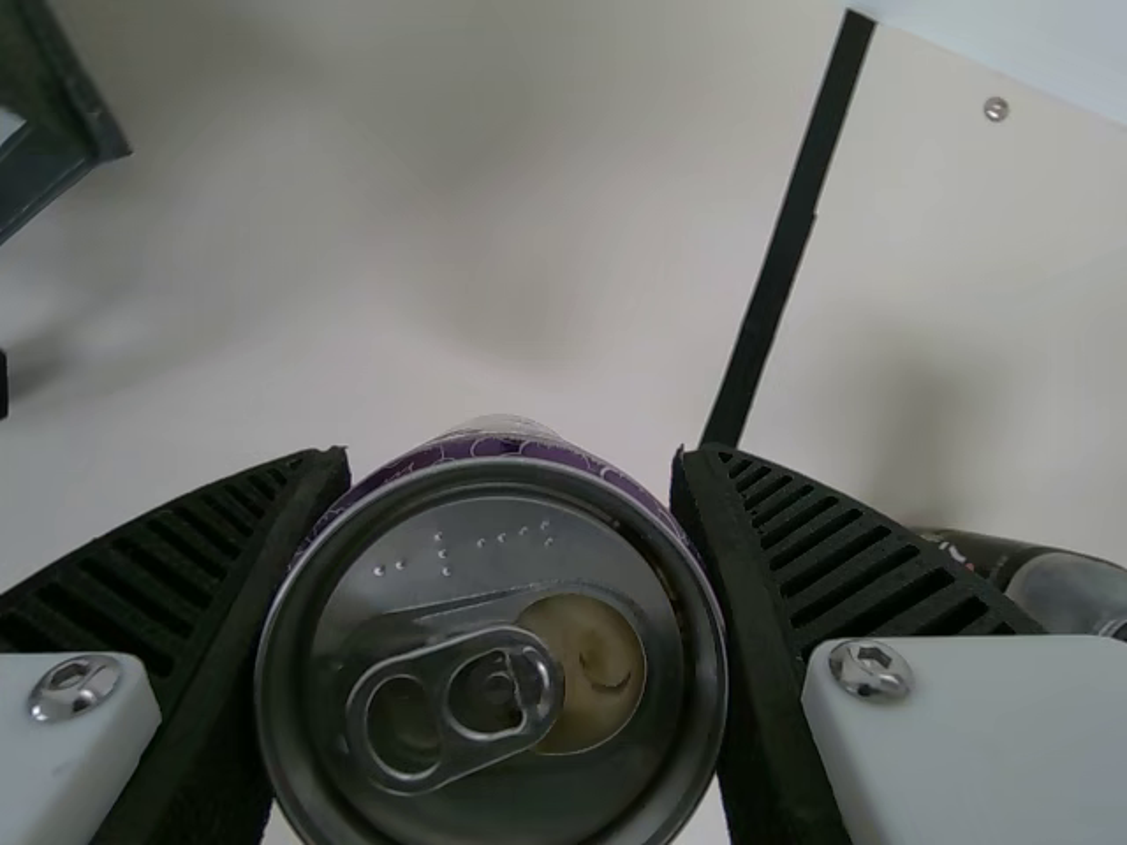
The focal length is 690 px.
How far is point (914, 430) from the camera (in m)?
0.367
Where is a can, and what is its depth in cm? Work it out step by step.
Location: (490, 668)
Edges: (265, 631), (722, 631)
Size in the image = 722 - 265 = 457 px
Actual size: about 5.3 cm
Depth = focal length * actual size / size in the image = 690 * 5.3 / 457 = 8.0 cm
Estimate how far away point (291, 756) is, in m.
0.078
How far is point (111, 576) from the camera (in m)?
0.080
